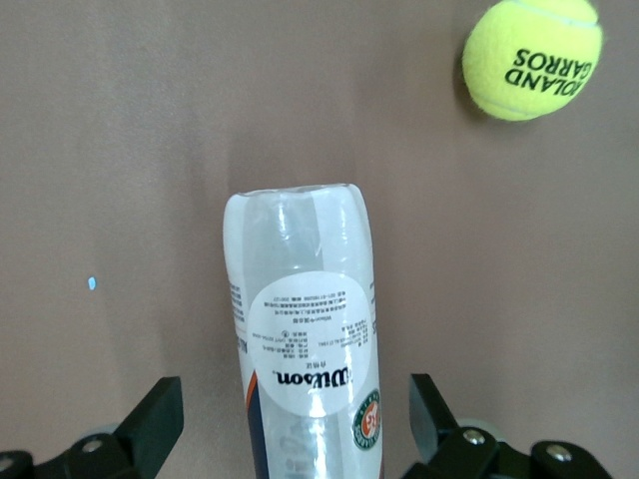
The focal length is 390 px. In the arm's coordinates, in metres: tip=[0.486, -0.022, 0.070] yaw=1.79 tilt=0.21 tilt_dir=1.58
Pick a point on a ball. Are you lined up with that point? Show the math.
Ball: at (531, 50)
Spot straight below the gripper: (292, 367)
Error right in the image ≈ 0.123 m
Error up in the image ≈ 0.147 m
Image right, in the arm's axes = (cos(yaw), sin(yaw)) = (cos(1.79), sin(1.79)) = (-0.217, 0.976)
Image up, in the arm's axes = (-sin(yaw), cos(yaw)) = (-0.976, -0.217)
Move = error right × image right + error up × image up = 0.123 × (-0.217, 0.976) + 0.147 × (-0.976, -0.217) = (-0.170, 0.088) m
New position = tip + move = (0.486, -0.022) + (-0.170, 0.088) = (0.316, 0.066) m
Distance to move = √((-0.170)² + 0.088²) = 0.191 m
Lined up (within 0.02 m)? 0.191 ≥ 0.02, so no
